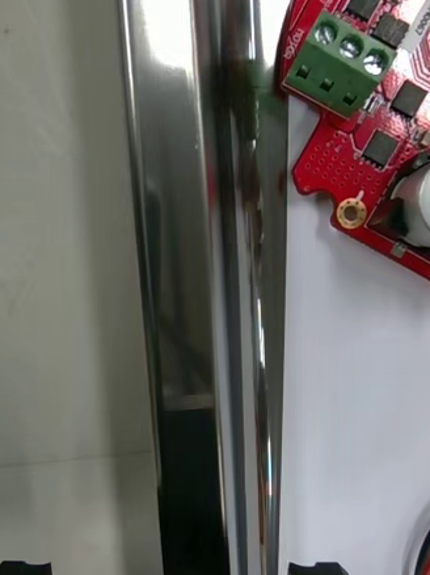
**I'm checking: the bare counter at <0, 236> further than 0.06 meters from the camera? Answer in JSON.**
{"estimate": true}

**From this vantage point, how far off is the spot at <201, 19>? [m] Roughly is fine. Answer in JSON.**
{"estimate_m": 0.08}

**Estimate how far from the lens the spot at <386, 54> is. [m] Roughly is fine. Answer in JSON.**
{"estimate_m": 0.09}

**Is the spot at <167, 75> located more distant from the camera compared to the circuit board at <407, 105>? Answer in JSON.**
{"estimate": false}

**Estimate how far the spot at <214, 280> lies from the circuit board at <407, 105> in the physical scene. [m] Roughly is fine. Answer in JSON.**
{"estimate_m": 0.06}

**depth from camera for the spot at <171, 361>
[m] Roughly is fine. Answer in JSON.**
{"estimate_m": 0.08}

